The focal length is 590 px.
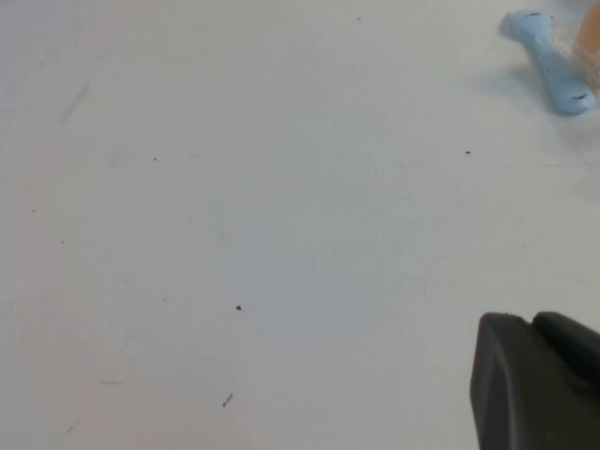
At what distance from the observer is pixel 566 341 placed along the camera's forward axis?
0.326 feet

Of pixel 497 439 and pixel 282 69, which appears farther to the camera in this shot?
pixel 282 69

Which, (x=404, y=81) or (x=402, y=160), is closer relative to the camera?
(x=402, y=160)

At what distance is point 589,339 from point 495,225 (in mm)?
226

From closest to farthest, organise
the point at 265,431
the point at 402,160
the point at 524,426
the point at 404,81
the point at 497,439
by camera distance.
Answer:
1. the point at 524,426
2. the point at 497,439
3. the point at 265,431
4. the point at 402,160
5. the point at 404,81

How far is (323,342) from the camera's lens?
0.282 metres

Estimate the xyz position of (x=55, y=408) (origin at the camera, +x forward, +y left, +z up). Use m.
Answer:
(0.281, 0.115, -0.087)

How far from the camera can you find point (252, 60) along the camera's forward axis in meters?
0.513

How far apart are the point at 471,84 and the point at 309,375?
25.9cm

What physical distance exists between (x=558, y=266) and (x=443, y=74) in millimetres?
203

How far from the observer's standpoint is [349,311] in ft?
0.959

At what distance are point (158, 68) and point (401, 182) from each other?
0.919 feet

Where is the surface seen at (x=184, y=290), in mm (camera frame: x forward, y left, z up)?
(323, 63, -36)

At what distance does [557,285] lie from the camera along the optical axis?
28.2cm

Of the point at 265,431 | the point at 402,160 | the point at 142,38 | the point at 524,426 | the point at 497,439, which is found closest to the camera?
the point at 524,426

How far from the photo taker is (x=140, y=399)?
0.276m

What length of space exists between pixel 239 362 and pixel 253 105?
0.237 m

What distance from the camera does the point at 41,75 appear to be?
559 millimetres

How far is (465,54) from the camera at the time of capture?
456 mm

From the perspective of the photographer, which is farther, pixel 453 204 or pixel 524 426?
pixel 453 204

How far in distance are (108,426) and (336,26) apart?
398 millimetres

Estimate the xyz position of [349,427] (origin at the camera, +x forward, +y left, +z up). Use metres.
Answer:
(0.248, -0.021, -0.085)

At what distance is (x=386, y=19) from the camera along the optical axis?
0.527 meters
